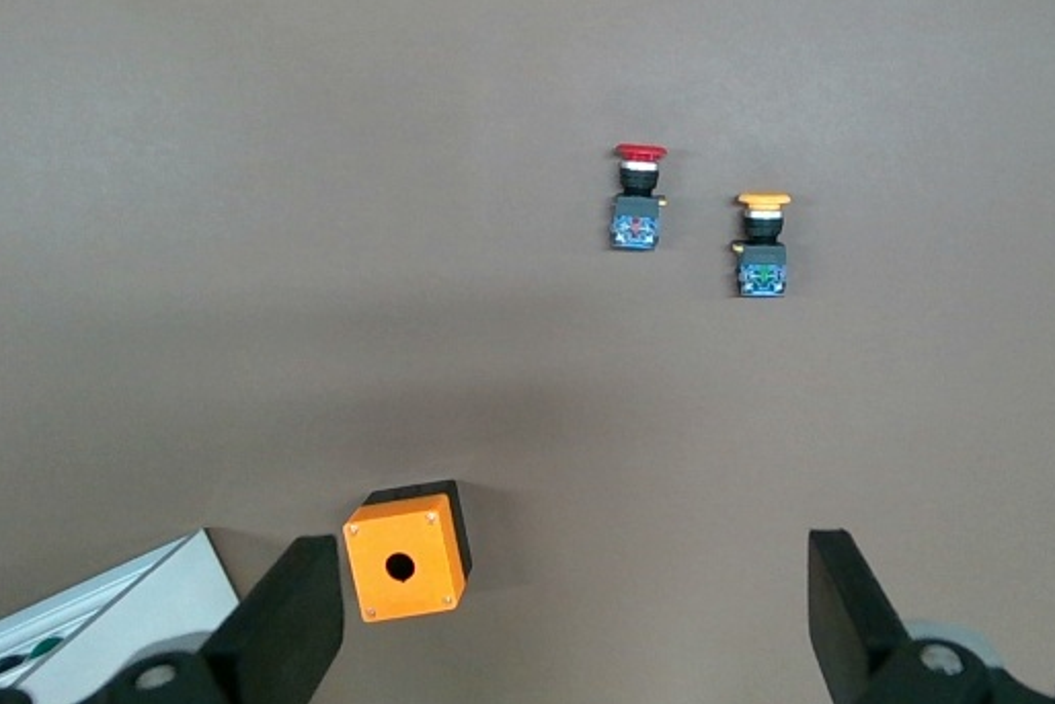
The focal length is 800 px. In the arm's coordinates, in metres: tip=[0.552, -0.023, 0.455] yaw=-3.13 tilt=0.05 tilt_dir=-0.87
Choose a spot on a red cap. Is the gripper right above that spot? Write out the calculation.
Red cap: at (637, 152)
Going straight down, the gripper lands at: (627, 289)
Error right in the image ≈ 0.010 m
Error up in the image ≈ 0.104 m
Image right, in the arm's axes = (cos(yaw), sin(yaw)) = (cos(-3.13), sin(-3.13)) = (-1.000, -0.012)
Image up, in the arm's axes = (-sin(yaw), cos(yaw)) = (0.012, -1.000)
Move = error right · image right + error up · image up = 0.010 · (-1.000, -0.012) + 0.104 · (0.012, -1.000) = (-0.009, -0.104) m
Goal = tip + move = (0.552, -0.023) + (-0.009, -0.104) = (0.543, -0.127) m
Length of the move = √((-0.009)² + (-0.104)²) = 0.104 m
Lined up (within 0.02 m)? 0.104 ≥ 0.02, so no
